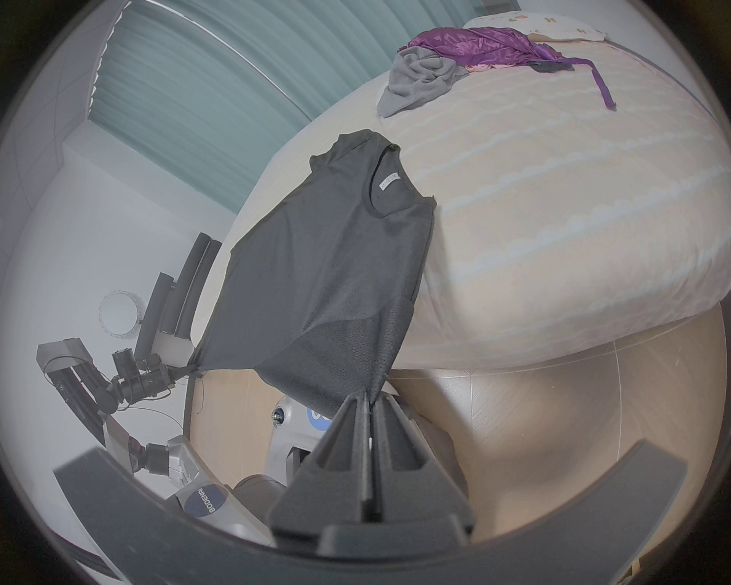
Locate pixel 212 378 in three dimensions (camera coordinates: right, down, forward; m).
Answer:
(-1.493, 0.837, 1.527)

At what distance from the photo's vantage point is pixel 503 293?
137mm

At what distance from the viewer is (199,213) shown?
6.149 feet

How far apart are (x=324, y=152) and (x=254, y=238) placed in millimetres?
324

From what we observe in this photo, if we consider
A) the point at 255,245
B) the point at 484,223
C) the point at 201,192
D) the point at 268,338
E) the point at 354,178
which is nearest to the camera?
the point at 484,223

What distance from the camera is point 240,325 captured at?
0.353 m

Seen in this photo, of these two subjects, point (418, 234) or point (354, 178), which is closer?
point (418, 234)

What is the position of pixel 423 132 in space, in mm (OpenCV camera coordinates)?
(97, -268, 268)

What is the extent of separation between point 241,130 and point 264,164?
43.0 centimetres

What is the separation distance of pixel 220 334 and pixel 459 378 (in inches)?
24.23

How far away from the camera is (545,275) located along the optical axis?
119 millimetres

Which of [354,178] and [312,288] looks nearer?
[312,288]

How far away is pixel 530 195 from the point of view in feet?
0.451

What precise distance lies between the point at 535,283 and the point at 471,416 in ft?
1.461

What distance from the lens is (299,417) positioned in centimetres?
39.8

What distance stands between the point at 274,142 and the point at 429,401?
219.7cm

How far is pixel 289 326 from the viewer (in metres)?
0.253

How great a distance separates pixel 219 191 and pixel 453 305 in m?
2.839

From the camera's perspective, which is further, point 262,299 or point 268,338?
point 262,299

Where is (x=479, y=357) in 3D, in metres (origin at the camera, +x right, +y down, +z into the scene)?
(0.128, 0.073, 0.198)

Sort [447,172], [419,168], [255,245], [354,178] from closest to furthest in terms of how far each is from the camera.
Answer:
[447,172] → [419,168] → [354,178] → [255,245]

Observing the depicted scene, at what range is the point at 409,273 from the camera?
6.31 inches

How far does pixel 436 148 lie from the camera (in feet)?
0.770
